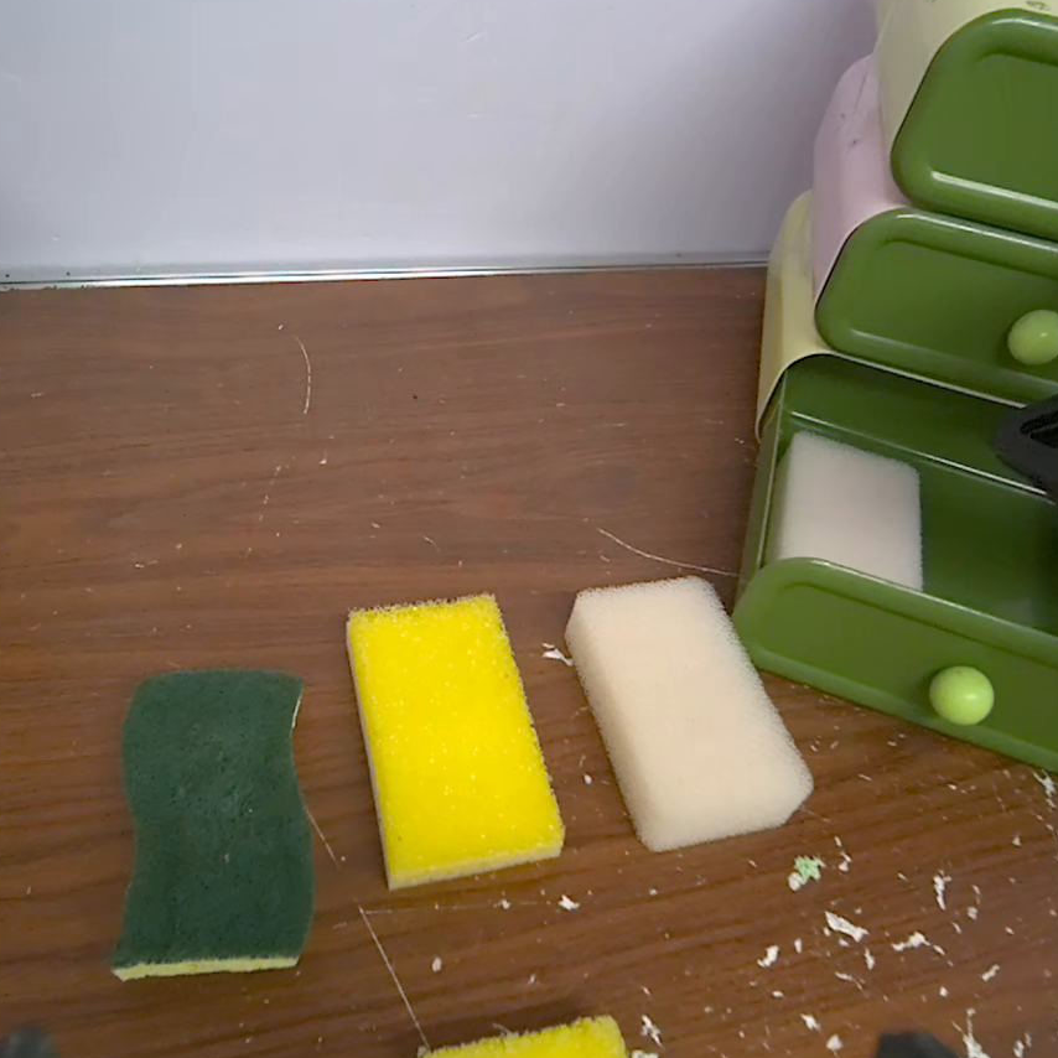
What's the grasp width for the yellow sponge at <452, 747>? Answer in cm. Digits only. 6.9
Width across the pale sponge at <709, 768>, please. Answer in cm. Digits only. 7.5
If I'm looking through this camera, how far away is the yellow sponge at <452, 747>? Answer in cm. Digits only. 34.1
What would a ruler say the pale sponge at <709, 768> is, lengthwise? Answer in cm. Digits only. 11.3
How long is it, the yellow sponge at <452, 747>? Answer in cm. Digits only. 11.2
